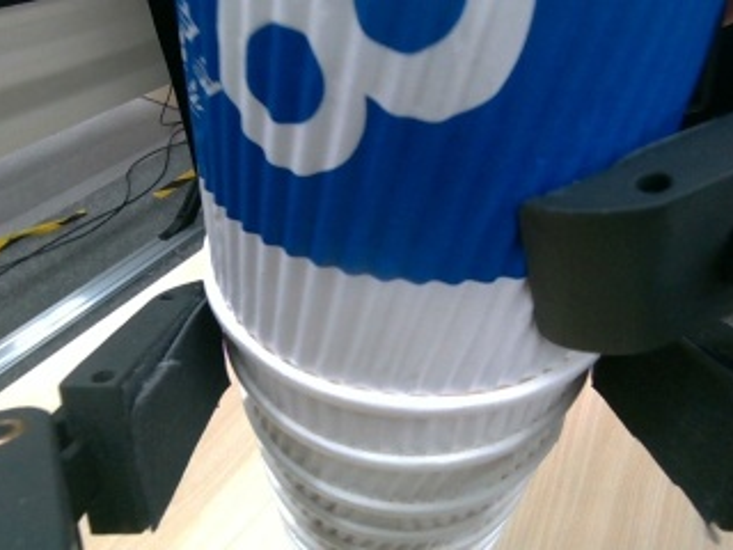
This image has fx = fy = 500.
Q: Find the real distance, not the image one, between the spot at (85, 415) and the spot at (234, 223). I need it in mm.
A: about 33 millimetres
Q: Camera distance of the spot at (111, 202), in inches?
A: about 64.5 inches
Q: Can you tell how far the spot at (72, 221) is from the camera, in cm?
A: about 156.2 centimetres
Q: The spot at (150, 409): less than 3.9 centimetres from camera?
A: no
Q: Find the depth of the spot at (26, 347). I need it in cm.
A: about 119.2 centimetres
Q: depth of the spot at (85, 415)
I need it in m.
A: about 0.066 metres
